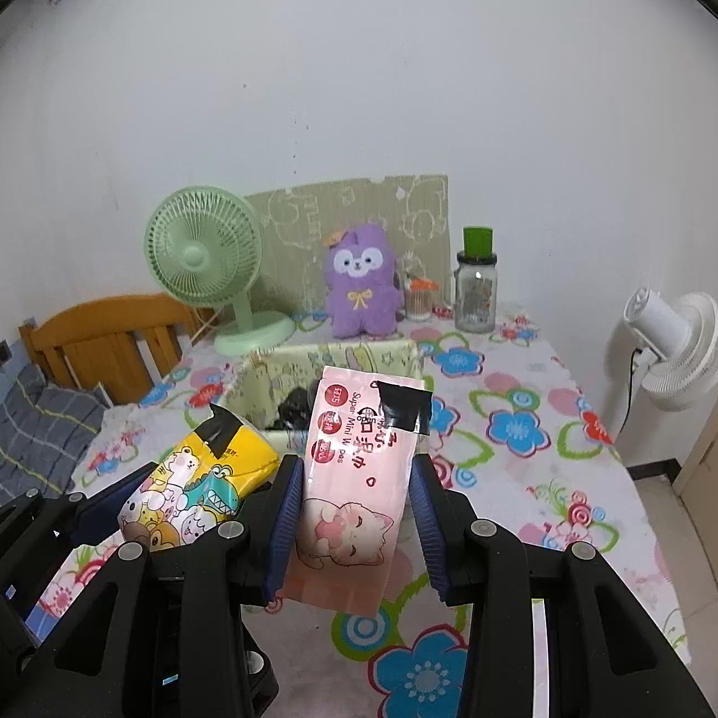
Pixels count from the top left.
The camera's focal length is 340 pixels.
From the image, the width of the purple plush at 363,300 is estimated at 0.124 meters.
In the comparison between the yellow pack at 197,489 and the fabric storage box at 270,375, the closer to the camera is the yellow pack.
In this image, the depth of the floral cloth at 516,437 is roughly 0.360 meters.
